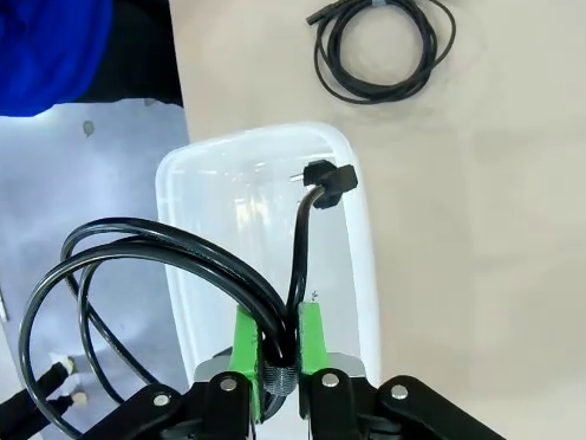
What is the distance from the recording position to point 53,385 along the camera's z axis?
6.904ft

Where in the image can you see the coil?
(130, 251)

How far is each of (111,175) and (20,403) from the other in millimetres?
1416

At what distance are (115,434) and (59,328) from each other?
2561mm

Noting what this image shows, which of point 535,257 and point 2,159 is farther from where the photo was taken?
point 2,159

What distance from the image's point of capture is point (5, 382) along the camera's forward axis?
8.767 feet

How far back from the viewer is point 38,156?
2064 mm

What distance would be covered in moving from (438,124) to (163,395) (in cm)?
39.6

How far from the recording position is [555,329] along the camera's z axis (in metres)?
0.393

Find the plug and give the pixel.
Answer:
(332,181)

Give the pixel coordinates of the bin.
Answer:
[364,251]

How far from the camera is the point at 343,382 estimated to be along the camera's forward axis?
0.102 m

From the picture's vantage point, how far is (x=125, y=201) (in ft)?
5.942

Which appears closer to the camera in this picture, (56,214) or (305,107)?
(305,107)

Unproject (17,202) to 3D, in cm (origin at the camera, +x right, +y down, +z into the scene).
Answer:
(-166.1, -10.6, 221.3)

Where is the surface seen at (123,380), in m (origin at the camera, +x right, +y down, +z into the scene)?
(-0.883, 0.839, 2.016)

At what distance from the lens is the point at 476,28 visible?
1.259 ft

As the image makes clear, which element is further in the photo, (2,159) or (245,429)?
(2,159)

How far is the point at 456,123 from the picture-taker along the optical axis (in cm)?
41.0

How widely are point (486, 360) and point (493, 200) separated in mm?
177
